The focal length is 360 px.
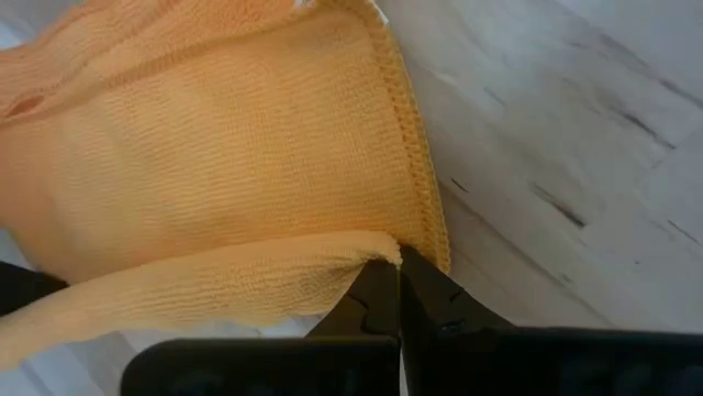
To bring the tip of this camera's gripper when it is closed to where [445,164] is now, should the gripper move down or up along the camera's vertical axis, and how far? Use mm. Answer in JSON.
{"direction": "up", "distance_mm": 29}

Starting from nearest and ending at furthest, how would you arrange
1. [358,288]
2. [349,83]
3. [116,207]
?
[358,288]
[349,83]
[116,207]

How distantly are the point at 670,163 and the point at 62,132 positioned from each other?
8.13 inches

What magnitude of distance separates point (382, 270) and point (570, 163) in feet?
0.182

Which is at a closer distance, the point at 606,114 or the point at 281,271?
the point at 606,114

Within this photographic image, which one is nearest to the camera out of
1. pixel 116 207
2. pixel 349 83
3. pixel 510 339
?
pixel 510 339

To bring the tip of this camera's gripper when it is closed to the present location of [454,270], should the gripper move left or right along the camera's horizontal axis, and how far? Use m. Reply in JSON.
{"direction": "right", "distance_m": 0.020}

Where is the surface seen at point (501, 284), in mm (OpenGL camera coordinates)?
(43, -24, -103)

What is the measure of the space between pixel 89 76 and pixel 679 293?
203mm

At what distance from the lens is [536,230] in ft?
0.318

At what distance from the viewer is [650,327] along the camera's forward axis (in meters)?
0.091

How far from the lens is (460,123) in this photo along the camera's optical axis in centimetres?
9.9

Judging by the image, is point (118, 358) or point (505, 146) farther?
point (118, 358)

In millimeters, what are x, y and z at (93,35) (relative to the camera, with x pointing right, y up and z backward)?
(-98, 62, -134)

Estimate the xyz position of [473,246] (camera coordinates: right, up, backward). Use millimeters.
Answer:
(36, -14, -104)

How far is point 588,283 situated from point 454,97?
0.202ft

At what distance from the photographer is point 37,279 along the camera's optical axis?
6.48 inches

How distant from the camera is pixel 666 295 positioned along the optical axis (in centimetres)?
8.9

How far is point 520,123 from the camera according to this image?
0.307 ft

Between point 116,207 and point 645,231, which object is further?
point 116,207

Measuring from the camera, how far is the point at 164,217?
0.134m

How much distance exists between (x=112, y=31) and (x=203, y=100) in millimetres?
48

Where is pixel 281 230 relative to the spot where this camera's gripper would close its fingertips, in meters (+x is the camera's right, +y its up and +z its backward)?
(-0.034, 0.008, -0.011)

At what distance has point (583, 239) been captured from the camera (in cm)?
9.3

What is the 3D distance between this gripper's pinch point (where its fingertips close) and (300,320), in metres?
0.044

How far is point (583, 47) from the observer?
0.085 meters

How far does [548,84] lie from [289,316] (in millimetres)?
102
